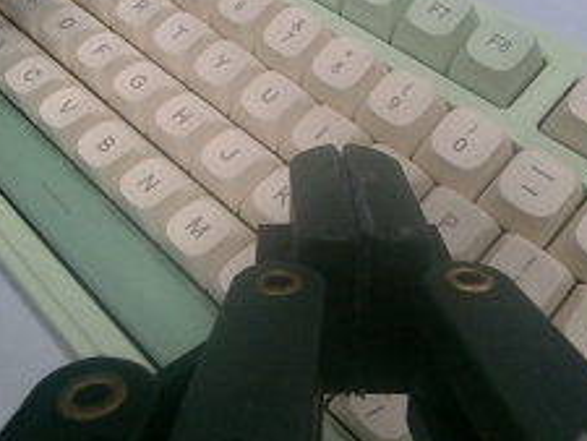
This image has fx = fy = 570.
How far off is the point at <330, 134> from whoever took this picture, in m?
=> 0.141 metres.
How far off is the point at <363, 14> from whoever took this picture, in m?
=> 0.157 metres.
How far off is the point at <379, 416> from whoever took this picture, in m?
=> 0.110 metres.
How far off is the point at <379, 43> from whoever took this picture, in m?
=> 0.156 metres.
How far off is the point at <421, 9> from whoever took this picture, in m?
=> 0.148 metres.
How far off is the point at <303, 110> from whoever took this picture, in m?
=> 0.146 metres.
